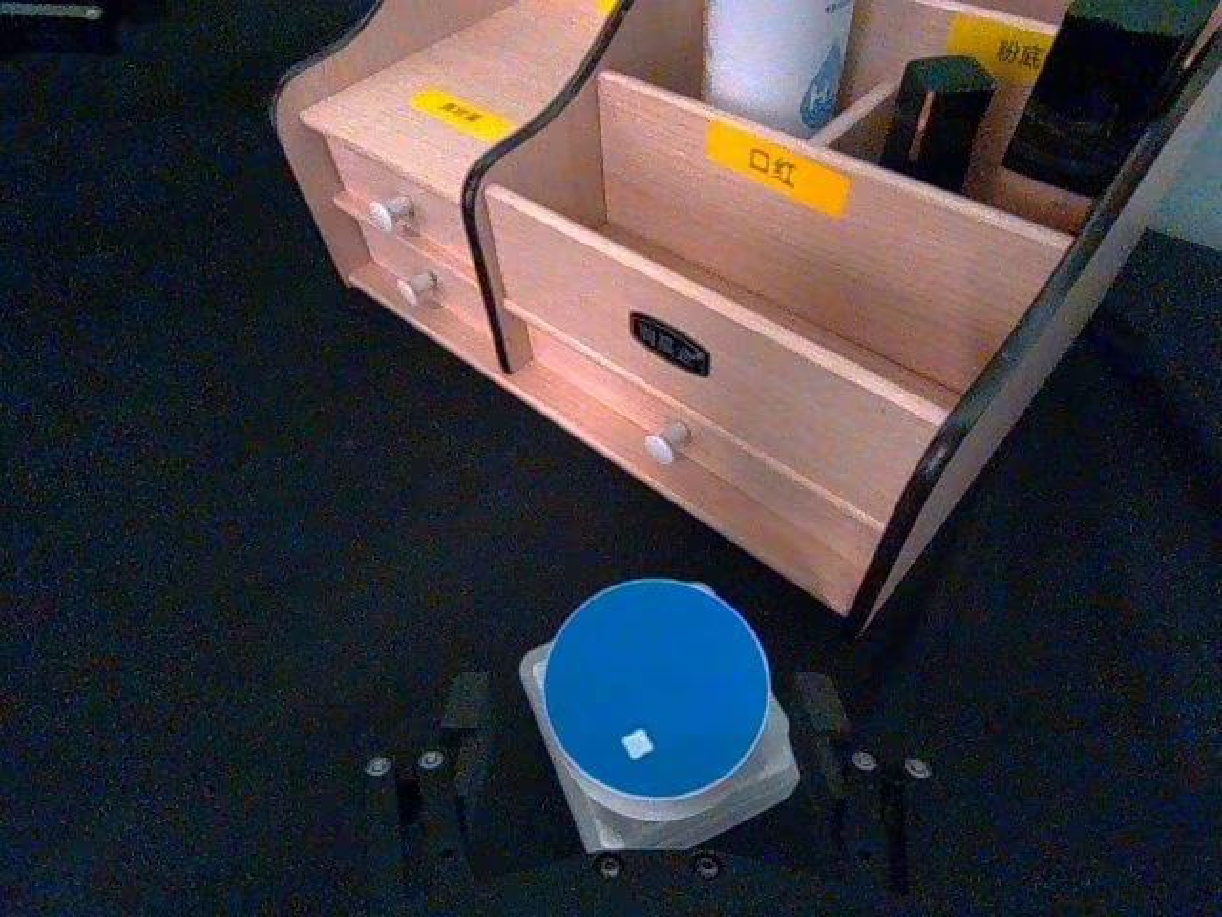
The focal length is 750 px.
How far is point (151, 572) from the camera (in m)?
0.269
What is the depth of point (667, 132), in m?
0.249
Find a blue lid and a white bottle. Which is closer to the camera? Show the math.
Blue lid: pixel (655, 682), depth ≈ 17.2 cm
White bottle: pixel (774, 48), depth ≈ 22.4 cm
Compare the depths: 17.2 < 22.4
Closer to the camera: blue lid
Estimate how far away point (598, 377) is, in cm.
27.5
